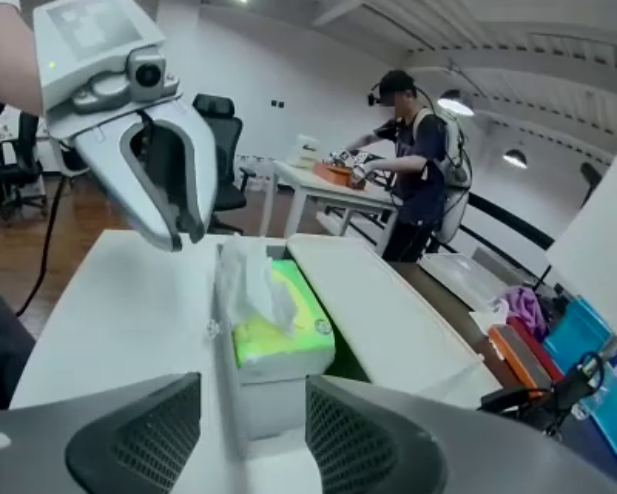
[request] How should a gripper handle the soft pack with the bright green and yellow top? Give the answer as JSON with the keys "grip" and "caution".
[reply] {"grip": "hold it gently by two opposite sides", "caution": "avoid squeezing hard, as the soft pack could be crushed or torn"}
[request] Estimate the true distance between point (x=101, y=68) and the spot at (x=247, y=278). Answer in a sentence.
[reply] The segment joining point (x=101, y=68) and the spot at (x=247, y=278) has a length of 0.2 m.
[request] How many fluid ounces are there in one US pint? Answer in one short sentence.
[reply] One US pint is 16 US fluid ounces.
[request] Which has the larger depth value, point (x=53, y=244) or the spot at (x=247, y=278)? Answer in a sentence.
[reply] For point (x=53, y=244) versus the spot at (x=247, y=278), the deeper object is point (x=53, y=244).
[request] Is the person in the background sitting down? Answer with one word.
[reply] No
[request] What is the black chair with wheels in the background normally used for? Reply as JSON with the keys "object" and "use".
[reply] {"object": "office chair", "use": "sitting on, usually while working at a desk"}
